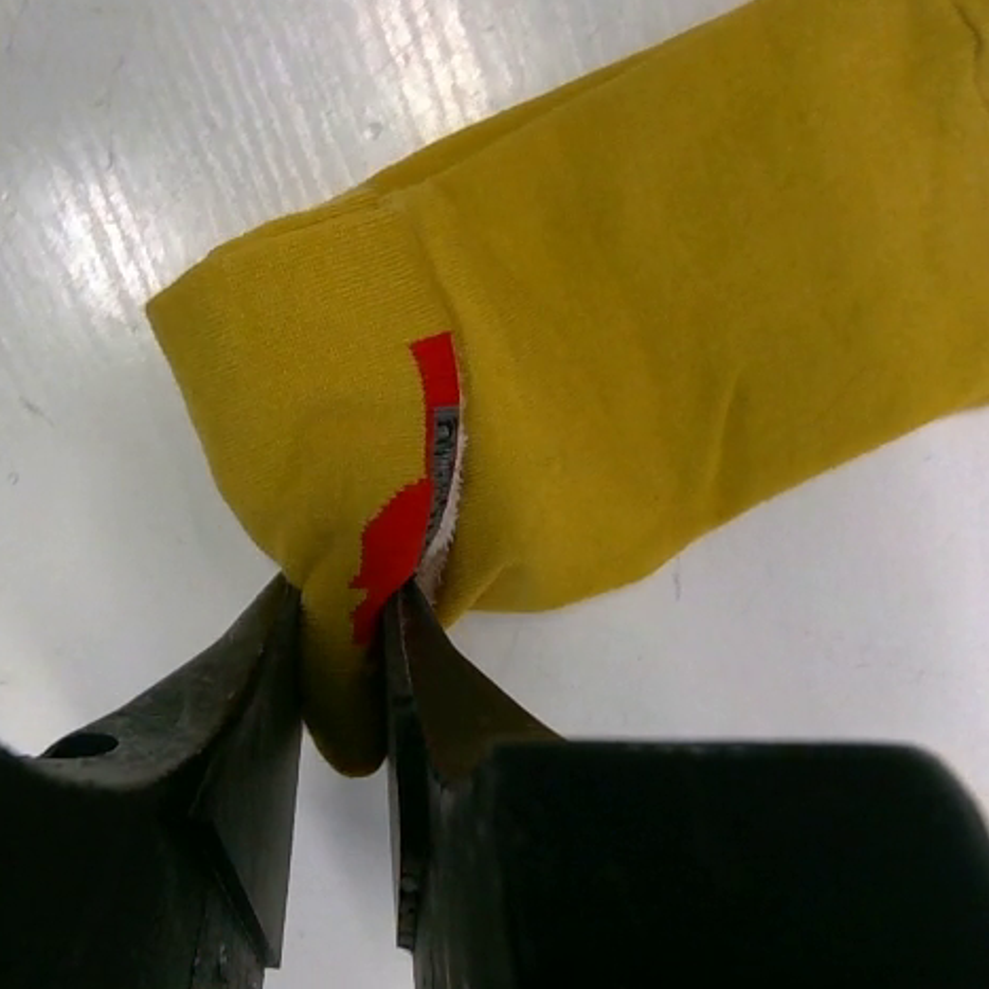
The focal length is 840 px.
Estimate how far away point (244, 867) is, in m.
0.087
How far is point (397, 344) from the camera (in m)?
0.126
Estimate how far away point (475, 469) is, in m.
0.144
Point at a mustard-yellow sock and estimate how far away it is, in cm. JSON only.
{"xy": [670, 289], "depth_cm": 14.4}
